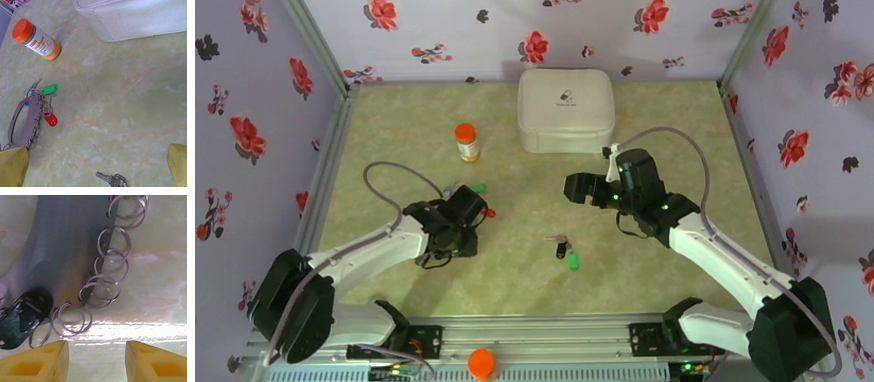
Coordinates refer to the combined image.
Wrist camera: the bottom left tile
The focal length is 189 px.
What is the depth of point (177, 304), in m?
0.134
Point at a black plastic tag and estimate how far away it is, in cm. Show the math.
Location: (20, 319)
Edges: (9, 307), (34, 330)
Apparent size = sqrt((34 - 9)^2 + (330 - 307)^2) = 34 px
True size ≈ 2.1 cm
Depth = focal length * true size / apparent size = 189 * 2.1 / 34 = 11.7 cm
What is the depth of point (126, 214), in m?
0.123
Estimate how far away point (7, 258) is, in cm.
12.7
